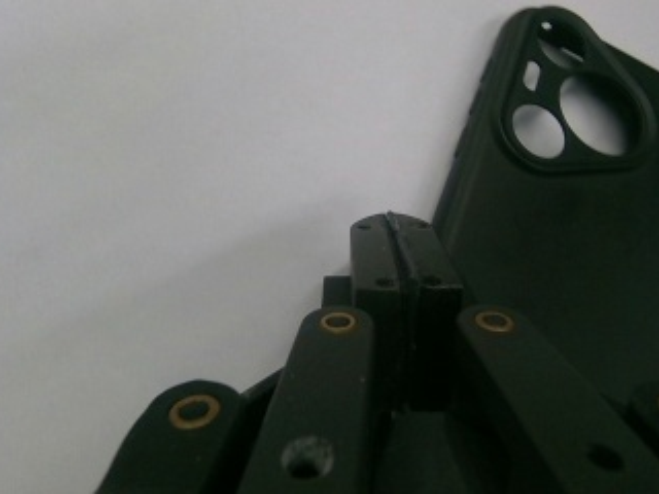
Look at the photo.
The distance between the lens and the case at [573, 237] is 11.5 cm.
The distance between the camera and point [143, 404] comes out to 9.8 cm.
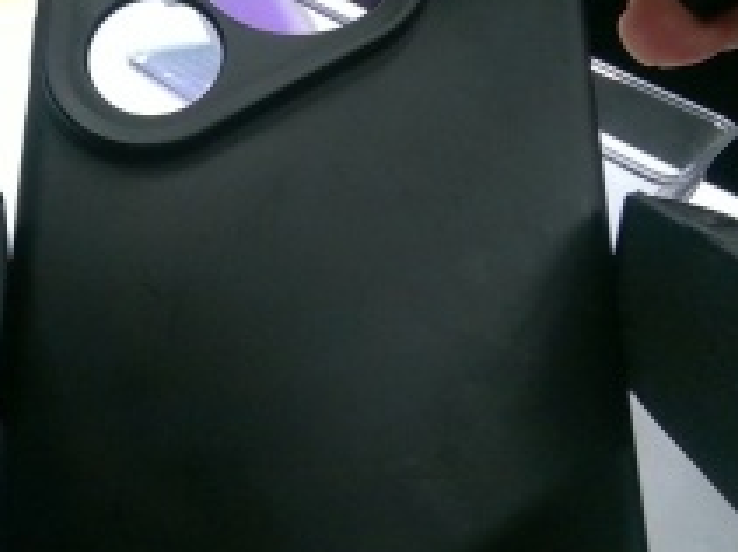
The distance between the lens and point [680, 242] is 8.5 cm.
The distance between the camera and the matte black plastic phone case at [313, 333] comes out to 8.6 cm.
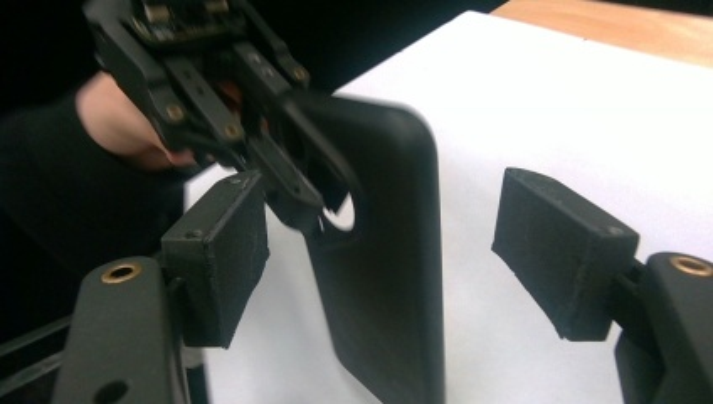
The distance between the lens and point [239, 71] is 18.2 cm.
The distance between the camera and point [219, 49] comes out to 17.8 cm.
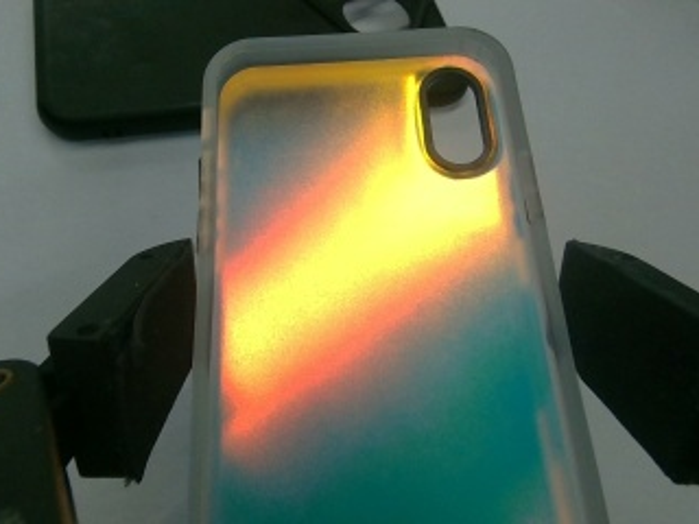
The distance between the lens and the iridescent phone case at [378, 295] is 8.6 cm.
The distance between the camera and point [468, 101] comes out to 20.6 cm.
